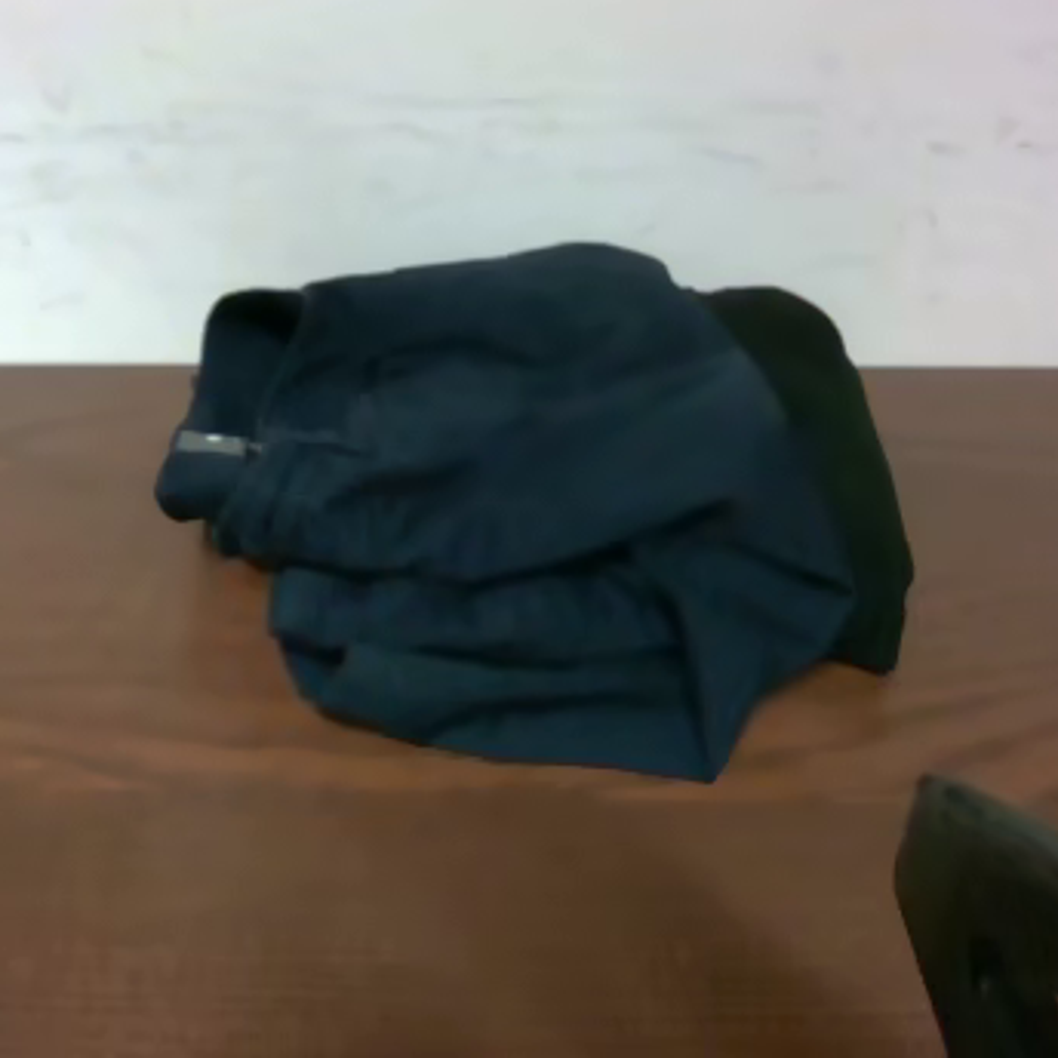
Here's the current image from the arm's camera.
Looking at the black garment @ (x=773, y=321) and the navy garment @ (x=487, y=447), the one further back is the black garment.
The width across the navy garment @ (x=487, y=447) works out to 26.0 centimeters.
